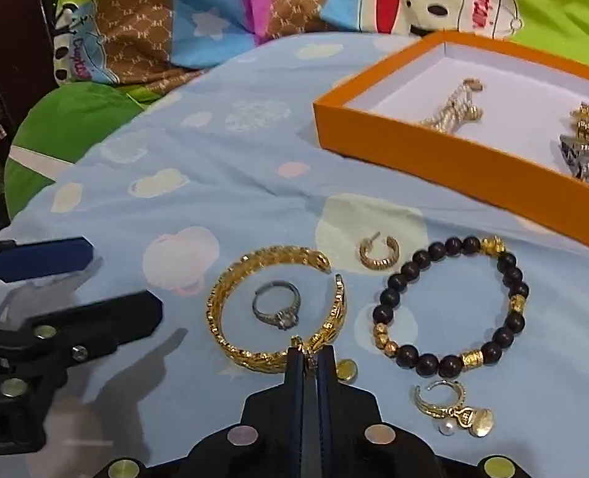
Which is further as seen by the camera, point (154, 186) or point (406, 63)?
point (406, 63)

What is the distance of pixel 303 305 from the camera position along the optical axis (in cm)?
15.3

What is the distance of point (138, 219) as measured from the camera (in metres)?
0.218

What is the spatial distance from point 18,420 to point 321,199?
166 millimetres

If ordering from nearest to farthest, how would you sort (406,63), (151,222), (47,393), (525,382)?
(47,393), (525,382), (151,222), (406,63)

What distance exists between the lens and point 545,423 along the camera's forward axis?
0.314 ft

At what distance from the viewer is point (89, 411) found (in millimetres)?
132

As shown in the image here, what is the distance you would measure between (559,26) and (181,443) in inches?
21.84

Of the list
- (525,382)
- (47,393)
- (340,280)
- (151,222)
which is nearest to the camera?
(47,393)

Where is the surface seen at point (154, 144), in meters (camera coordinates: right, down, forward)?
(-0.111, -0.076, 0.285)

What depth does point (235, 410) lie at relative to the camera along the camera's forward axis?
125 millimetres

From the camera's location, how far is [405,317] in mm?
139

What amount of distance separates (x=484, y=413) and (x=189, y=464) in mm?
92

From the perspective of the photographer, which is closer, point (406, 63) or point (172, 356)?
point (172, 356)

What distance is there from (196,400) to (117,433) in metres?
0.037

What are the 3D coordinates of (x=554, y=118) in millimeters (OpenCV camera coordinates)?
(187, -92, 222)

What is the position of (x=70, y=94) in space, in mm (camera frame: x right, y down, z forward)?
(-340, -224, 478)

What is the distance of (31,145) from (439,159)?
1.850 feet

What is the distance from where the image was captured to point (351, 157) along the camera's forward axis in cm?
22.1

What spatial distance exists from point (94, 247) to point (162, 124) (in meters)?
0.148

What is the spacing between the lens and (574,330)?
4.55 inches

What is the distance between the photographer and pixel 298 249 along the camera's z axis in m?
0.172
